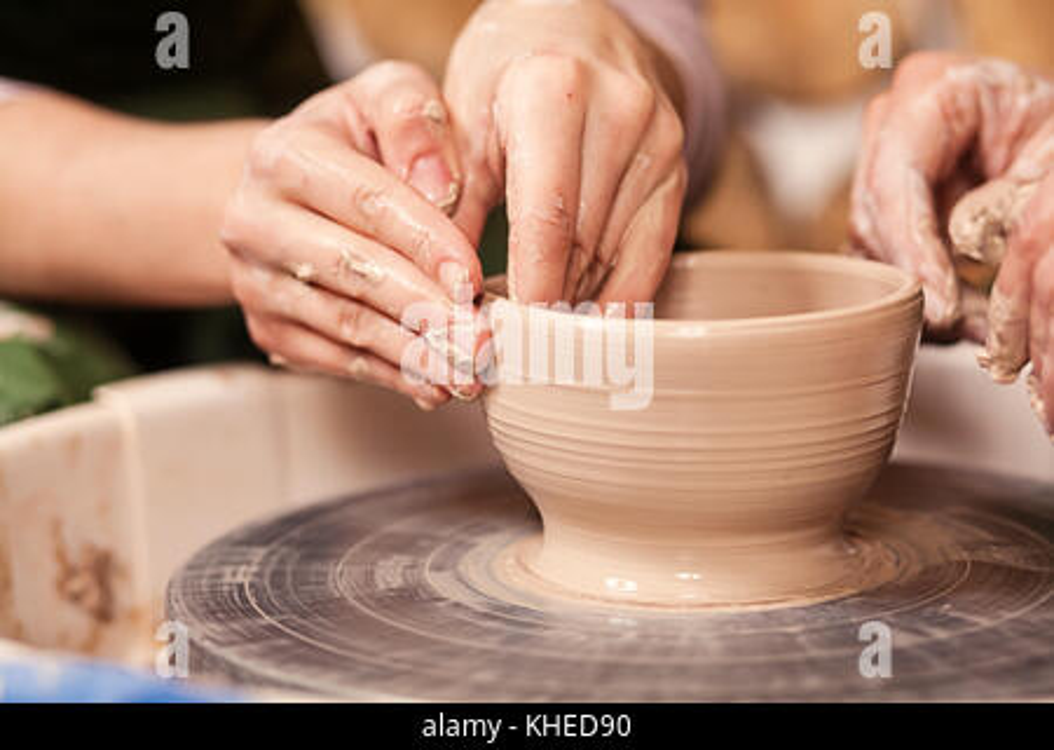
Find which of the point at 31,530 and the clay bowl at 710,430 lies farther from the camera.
The point at 31,530.
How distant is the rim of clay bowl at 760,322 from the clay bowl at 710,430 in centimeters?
3.6cm.
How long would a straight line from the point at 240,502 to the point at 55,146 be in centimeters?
17.8cm.
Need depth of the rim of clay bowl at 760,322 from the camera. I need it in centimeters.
62.3cm.
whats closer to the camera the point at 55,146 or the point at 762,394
The point at 762,394.
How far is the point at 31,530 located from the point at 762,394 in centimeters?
29.7cm.
